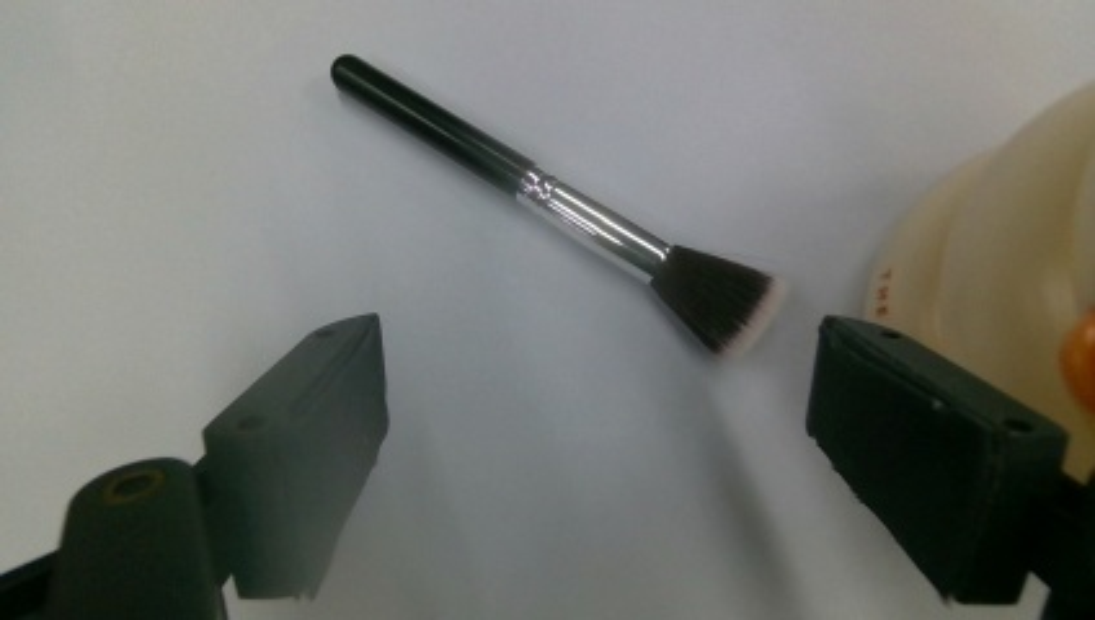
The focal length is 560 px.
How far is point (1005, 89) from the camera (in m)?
0.159
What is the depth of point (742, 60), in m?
0.169
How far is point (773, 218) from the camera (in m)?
0.160
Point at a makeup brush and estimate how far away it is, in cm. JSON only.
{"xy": [719, 295], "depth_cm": 14.3}
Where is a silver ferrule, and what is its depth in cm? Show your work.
Location: (595, 226)
Opposite edges: (522, 180), (660, 265)
Size in the image = sqrt((660 - 522)^2 + (265 - 180)^2) = 162 px
Actual size: about 4.6 cm
Depth = focal length * actual size / size in the image = 560 * 4.6 / 162 = 15.9 cm
